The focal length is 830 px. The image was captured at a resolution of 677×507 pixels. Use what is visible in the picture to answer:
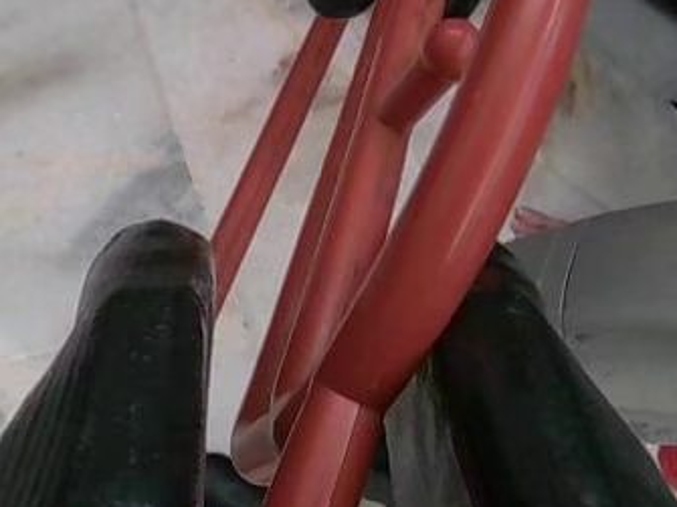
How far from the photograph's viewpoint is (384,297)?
72 millimetres

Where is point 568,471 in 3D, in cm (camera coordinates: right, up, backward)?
(1.6, -1.6, -6.3)

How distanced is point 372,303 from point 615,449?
2.2 centimetres

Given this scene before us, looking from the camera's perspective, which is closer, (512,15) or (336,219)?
(512,15)

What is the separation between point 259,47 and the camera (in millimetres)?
1039

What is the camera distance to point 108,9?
3.195 feet

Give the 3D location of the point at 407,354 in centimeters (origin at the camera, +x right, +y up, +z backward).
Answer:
(0.6, -0.9, -7.3)

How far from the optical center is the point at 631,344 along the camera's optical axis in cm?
30.1

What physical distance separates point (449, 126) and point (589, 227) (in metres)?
0.272

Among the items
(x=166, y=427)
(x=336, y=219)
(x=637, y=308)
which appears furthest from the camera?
(x=637, y=308)

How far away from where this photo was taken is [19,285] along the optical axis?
801 mm

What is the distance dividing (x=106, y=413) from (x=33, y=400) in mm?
13

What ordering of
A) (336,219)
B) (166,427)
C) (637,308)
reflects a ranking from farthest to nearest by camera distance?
(637,308), (336,219), (166,427)

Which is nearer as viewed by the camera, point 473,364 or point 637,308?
point 473,364

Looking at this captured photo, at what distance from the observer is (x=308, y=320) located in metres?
0.095

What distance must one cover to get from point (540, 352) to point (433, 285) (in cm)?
1.0

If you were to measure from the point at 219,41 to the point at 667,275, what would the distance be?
81.6 cm

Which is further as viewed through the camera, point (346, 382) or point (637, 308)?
point (637, 308)

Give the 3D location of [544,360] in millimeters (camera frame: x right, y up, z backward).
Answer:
(16, -9, -70)

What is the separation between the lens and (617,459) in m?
0.065

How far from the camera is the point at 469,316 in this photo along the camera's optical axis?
74 millimetres

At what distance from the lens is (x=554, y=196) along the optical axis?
1.153m
